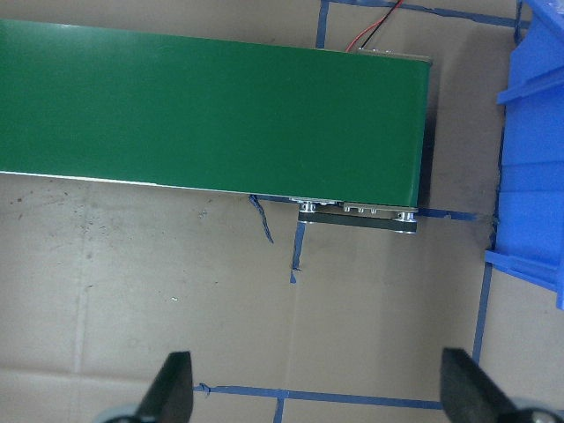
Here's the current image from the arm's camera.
1. Compute the depth of the spot at x=18, y=48 in camera coordinates.
40.5 cm or so.
2. Report the depth value at the spot at x=453, y=81.
49.2 cm, roughly.
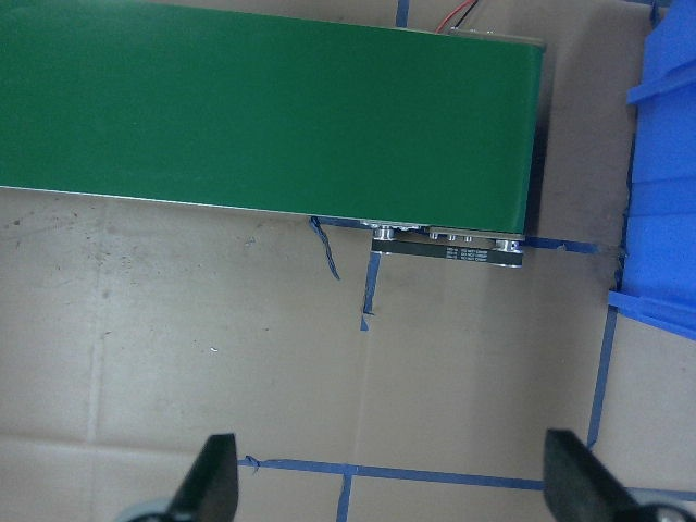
3. Compute the depth of the spot at x=433, y=305 in camera coordinates.
48.3 cm or so.
4. Report the depth value at the spot at x=673, y=84.
40.5 cm, roughly.
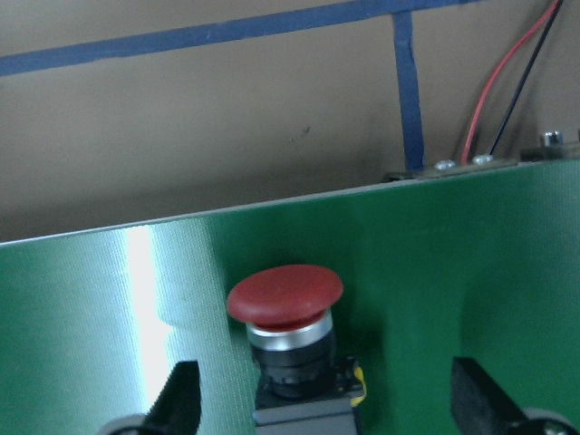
5. Compute the depth of the spot at x=428, y=324 in camera coordinates.
16.3 cm or so.
6. Report the depth value at the spot at x=421, y=189.
15.6 cm, roughly.
